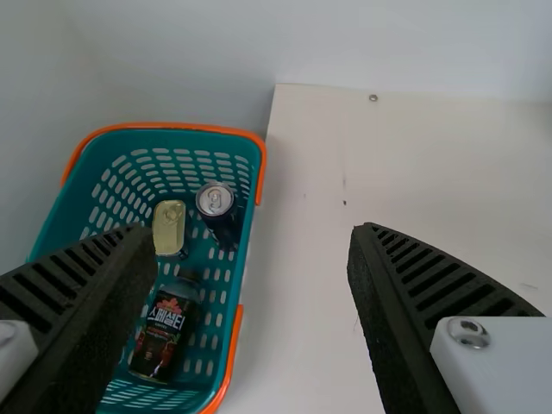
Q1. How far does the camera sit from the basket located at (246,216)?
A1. 40.6 cm

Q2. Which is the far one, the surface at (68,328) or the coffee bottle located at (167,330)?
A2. the coffee bottle located at (167,330)

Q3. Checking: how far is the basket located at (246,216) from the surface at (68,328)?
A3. 33.4 cm

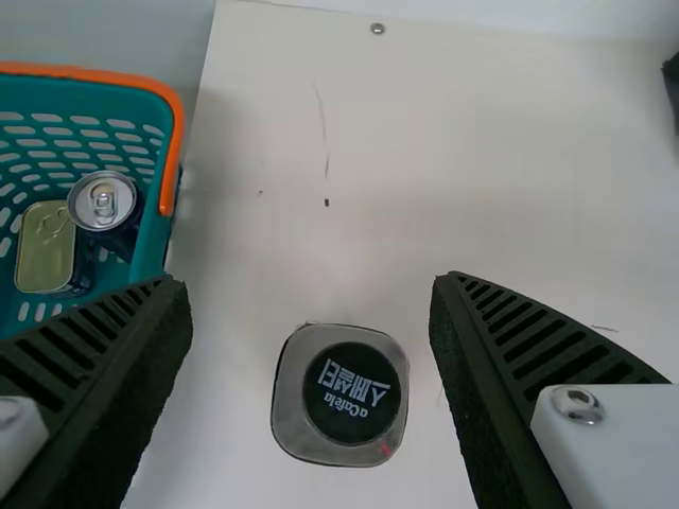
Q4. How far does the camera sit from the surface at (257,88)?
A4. 40.1 cm

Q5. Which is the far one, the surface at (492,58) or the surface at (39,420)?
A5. the surface at (492,58)

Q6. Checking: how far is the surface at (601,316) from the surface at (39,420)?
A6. 39.4 cm

